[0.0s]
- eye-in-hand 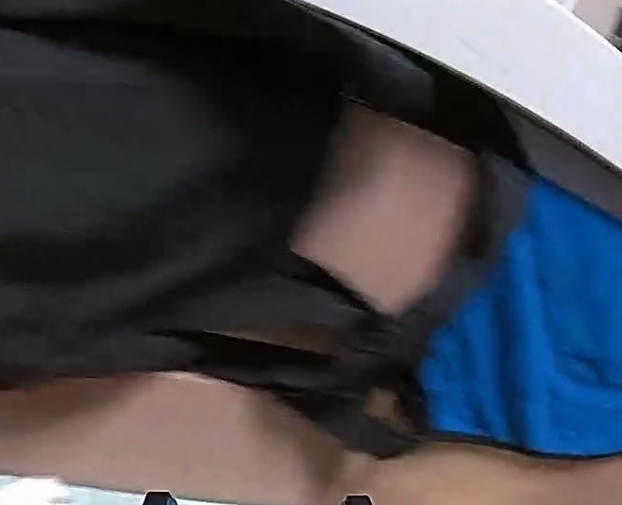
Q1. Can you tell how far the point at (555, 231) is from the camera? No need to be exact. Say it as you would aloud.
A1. Twelve inches

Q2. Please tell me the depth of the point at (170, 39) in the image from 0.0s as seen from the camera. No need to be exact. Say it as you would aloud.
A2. Eight inches

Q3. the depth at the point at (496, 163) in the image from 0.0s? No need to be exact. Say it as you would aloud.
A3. Eleven inches

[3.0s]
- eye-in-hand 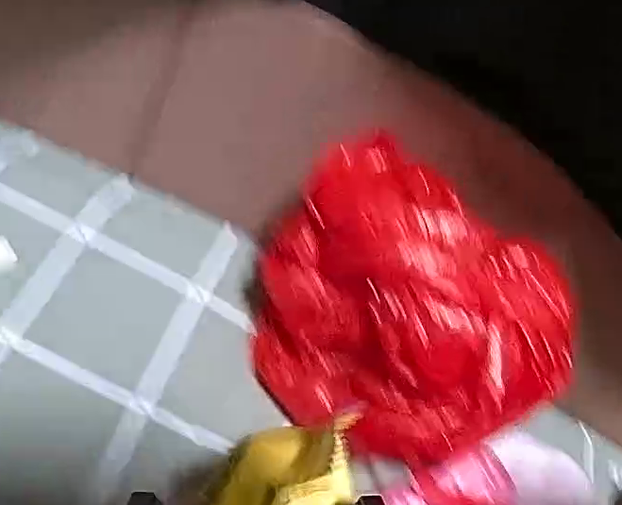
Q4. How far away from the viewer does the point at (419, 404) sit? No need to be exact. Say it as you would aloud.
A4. Seven inches

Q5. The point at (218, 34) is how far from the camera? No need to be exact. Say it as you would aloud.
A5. Seven inches

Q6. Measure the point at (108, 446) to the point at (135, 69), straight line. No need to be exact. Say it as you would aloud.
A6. Five inches

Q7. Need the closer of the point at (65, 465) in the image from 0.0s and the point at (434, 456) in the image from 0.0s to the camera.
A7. The point at (65, 465) in the image from 0.0s

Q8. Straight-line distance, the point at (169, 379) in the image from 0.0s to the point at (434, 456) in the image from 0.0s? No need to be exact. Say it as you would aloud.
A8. Eight inches

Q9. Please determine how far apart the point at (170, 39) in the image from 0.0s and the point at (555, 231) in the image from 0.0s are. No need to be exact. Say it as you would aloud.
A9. Eight inches

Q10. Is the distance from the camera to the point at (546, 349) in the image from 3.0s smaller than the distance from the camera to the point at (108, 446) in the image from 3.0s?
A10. No

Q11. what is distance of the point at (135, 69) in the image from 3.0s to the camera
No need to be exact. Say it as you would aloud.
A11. Eight inches

